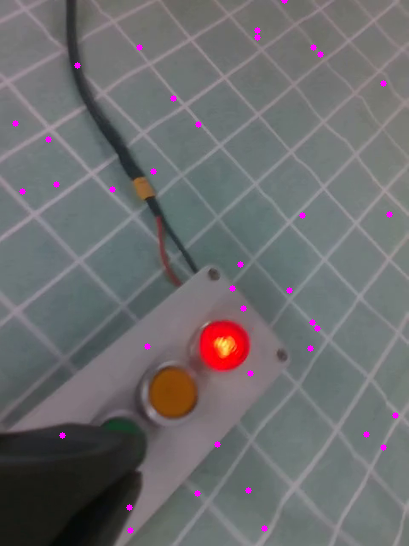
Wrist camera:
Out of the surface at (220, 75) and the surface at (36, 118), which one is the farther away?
The surface at (220, 75).
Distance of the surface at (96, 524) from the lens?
About 93 mm.
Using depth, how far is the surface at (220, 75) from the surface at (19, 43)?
About 133 mm.
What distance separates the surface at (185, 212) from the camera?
About 320 mm.
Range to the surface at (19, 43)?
About 316 mm.
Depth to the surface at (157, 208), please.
About 312 mm.
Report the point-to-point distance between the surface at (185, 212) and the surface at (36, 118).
About 103 mm.
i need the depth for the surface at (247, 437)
About 294 mm.
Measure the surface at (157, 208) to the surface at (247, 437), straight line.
About 143 mm.
